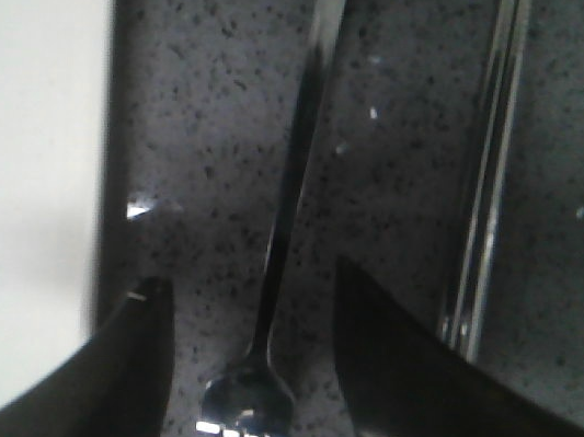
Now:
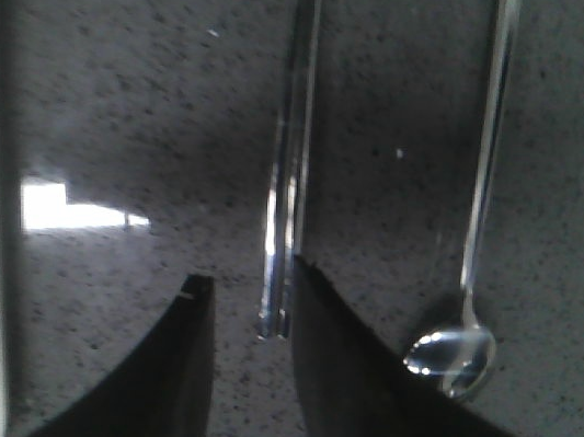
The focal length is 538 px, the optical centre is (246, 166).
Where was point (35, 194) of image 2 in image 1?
hidden
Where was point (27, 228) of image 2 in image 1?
hidden
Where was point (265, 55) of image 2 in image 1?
[429, 221]
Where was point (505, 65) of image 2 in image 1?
out of view
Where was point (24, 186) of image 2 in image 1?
hidden
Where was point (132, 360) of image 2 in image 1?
on the gripper
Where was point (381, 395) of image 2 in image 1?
on the gripper
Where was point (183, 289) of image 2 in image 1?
on the gripper
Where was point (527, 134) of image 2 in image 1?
out of view
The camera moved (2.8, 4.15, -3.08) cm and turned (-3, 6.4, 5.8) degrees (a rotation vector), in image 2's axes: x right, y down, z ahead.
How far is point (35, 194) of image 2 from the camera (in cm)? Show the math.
In image 1: hidden, so can't triangulate
Depth ≈ 18.5 cm
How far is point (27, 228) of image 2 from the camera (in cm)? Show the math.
In image 1: hidden, so can't triangulate
Depth ≈ 18.6 cm
